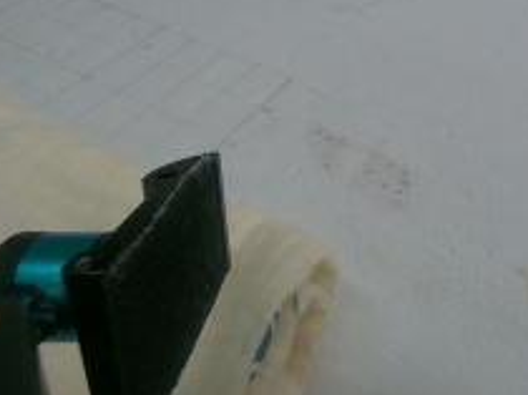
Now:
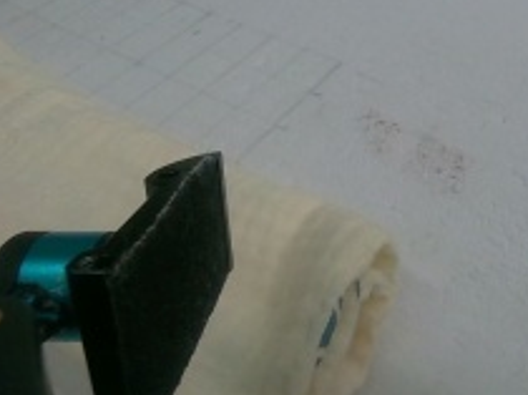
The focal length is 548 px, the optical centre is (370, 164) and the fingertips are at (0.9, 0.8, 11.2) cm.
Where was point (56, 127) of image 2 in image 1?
out of view
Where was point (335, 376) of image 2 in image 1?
[272, 390]
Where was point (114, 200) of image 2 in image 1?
[55, 216]
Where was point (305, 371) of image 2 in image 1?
[239, 385]
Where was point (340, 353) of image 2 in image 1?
[277, 367]
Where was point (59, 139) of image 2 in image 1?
out of view
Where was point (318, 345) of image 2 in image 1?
[252, 360]
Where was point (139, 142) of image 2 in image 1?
[84, 157]
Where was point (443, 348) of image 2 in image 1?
[382, 360]
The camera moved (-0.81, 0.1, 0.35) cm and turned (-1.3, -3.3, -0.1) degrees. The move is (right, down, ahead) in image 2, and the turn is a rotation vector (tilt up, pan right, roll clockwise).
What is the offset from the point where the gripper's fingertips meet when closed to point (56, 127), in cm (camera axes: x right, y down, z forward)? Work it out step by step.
Same point in image 1: out of view, so can't triangulate
Depth ≈ 19.0 cm
Right of the camera = (x − centre x) × depth / focal length = (56 − 370) × 19.0 / 548 = -10.9 cm
Down from the camera = (y − centre y) × depth / focal length = (127 − 164) × 19.0 / 548 = -1.3 cm
Offset = (right, down, depth) − fingertips = (-10.9, -1.3, 19.0) − (0.9, 0.8, 11.2) = (-11.8, -2.1, 7.8) cm
Would closing now pinch that exact spot? no
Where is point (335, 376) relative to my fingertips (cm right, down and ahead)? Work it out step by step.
Same point in image 1: (272, 390)
Lens distortion: small
With the camera's turn undone = (272, 390) rotated by (1.3, 3.3, 0.1) degrees = (305, 374)
Parallax in x = 305 − 335 = -30 px
Pixels from centre = 305 − 370 = -65 px
Depth = (focal length × move right − pixels from centre × move ahead) / parallax = (548 × (-0.81) − (-65) × 0.35) / (-30) = (-443.88 − (-22.75)) / (-30) = -421.13 / (-30) = 14.0 cm
Right of the camera = (x − centre x) × depth / focal length = (335 − 370) × 14.0 / 548 = -0.9 cm
Down from the camera = (y − centre y) × depth / focal length = (376 − 164) × 14.0 / 548 = 5.4 cm
Offset = (right, down, depth) − fingertips = (-0.9, 5.4, 14.0) − (0.9, 0.8, 11.2) = (-1.8, 4.6, 2.8) cm
Would closing now pinch that exact spot? no
